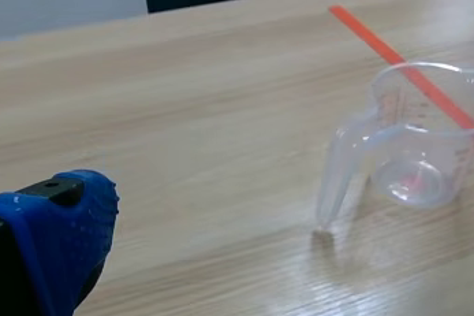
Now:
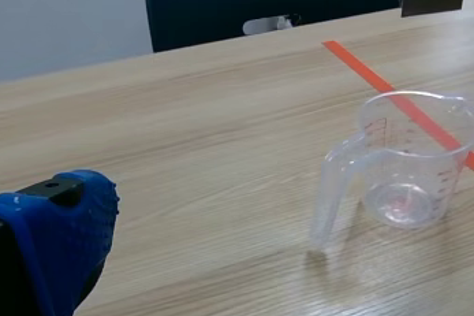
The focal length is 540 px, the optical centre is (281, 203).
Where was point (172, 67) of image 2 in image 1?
[168, 30]
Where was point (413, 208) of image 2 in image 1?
[423, 187]
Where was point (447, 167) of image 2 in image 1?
[464, 146]
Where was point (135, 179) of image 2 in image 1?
[131, 150]
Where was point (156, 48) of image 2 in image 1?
[150, 9]
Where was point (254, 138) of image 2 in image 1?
[257, 109]
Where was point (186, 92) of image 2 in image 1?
[184, 57]
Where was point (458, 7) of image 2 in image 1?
out of view
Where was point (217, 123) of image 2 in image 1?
[218, 91]
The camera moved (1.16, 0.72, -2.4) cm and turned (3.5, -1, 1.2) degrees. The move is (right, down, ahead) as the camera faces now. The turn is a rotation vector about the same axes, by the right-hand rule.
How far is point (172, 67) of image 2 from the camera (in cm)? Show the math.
In image 1: (168, 30)
Lens distortion: small
Corrected for the turn = (168, 30) rotated by (-3.5, 1, -1.2) degrees = (176, 68)
Parallax in x = 176 - 172 = 4 px, too small to triangulate
Depth ≈ 67.4 cm
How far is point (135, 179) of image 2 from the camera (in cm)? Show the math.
In image 1: (131, 150)
Lens distortion: small
Corrected for the turn = (131, 150) rotated by (-3.5, 1, -1.2) degrees = (141, 186)
Parallax in y = 186 - 179 = 7 px, too small to triangulate
Depth ≈ 50.4 cm
